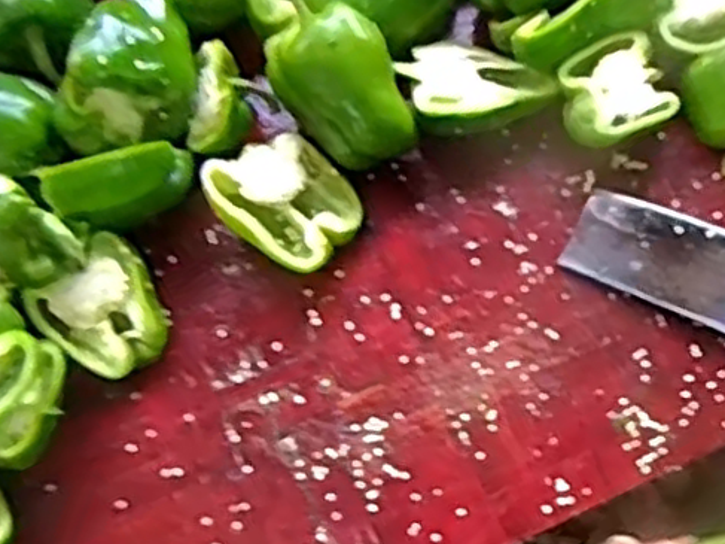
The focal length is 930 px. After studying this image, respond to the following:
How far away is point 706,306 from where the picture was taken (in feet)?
1.80

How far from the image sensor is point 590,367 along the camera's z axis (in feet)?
1.82

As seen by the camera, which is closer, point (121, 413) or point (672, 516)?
point (121, 413)

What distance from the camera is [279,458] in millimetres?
563

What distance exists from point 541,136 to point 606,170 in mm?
51

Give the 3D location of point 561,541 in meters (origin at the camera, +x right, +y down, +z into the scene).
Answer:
(0.169, 0.227, 0.753)

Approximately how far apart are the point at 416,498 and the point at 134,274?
218 millimetres

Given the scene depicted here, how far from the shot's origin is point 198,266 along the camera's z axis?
0.62m

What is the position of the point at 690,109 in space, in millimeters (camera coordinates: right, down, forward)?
(216, -105, 600)

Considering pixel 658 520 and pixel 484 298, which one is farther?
pixel 658 520

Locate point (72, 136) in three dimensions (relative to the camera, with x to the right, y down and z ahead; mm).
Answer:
(-177, -81, 618)

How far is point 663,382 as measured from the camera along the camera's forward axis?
54.3 cm

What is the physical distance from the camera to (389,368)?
22.56 inches

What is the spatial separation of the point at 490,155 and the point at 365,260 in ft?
0.36

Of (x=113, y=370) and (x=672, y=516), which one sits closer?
(x=113, y=370)

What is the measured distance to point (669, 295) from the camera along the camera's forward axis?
21.83 inches

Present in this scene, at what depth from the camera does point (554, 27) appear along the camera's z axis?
59.1 cm

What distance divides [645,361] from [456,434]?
124 millimetres

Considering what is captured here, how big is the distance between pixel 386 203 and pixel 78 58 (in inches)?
7.89

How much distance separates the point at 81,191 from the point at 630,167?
0.34 meters

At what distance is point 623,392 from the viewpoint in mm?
545
